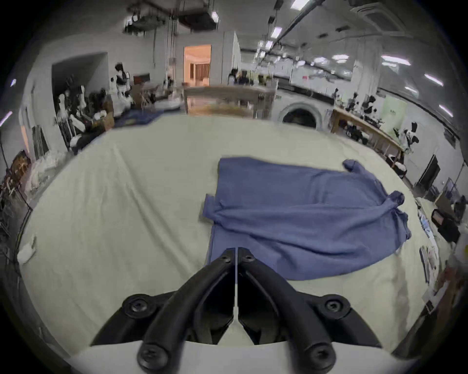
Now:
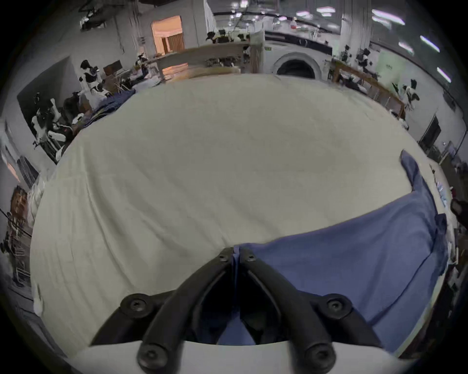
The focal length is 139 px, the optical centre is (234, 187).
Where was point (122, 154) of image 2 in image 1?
[156, 163]
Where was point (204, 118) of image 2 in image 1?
[218, 153]
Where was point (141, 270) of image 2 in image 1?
[162, 231]
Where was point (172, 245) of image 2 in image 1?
[187, 219]
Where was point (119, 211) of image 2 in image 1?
[153, 197]
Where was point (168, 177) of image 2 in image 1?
[190, 184]
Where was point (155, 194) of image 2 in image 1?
[181, 192]
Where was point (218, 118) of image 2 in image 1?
[227, 155]
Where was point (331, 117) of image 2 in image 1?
[311, 162]
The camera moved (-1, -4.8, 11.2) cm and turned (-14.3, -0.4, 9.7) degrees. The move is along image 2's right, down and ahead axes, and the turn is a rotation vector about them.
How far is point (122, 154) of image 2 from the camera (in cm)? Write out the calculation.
In image 1: (156, 163)
Lens distortion: too large to triangulate
Depth ≈ 20.5 cm
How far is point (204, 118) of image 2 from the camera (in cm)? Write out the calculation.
In image 1: (218, 153)
Lens distortion: too large to triangulate
Depth ≈ 25.4 cm
